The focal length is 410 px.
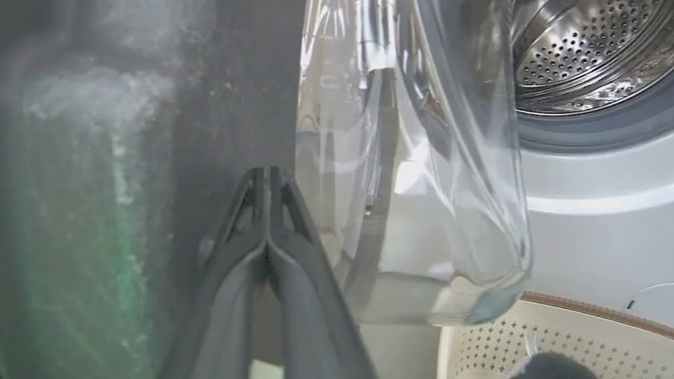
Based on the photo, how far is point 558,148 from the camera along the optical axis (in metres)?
0.545

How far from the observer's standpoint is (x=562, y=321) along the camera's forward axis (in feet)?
1.859

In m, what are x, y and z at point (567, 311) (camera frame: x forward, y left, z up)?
(0.562, -0.289, -0.153)

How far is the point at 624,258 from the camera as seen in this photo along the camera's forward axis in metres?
0.594

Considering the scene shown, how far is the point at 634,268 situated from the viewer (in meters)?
0.600

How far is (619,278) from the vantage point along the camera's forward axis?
0.615 metres

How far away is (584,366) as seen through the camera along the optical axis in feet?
1.755

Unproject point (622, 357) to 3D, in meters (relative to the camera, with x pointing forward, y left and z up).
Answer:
(0.549, -0.347, -0.205)

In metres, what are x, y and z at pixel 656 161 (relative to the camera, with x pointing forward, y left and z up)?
(0.527, -0.381, 0.035)

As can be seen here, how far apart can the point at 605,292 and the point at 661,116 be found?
0.268 m

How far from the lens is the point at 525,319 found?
578mm

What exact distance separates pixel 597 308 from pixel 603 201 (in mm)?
135

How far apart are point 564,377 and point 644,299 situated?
224 mm

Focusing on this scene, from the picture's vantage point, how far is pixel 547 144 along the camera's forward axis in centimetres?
54.7

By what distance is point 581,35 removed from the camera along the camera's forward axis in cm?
77.5
